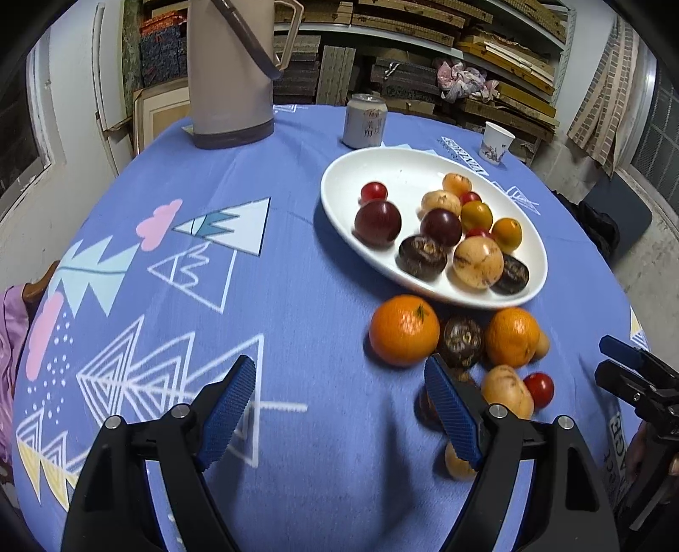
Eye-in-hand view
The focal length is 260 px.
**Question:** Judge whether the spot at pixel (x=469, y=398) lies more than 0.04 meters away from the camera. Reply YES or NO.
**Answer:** YES.

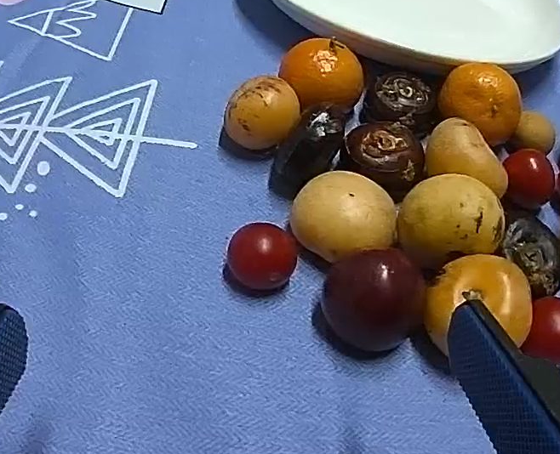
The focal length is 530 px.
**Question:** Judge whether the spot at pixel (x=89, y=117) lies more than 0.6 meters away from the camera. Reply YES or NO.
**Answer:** NO.

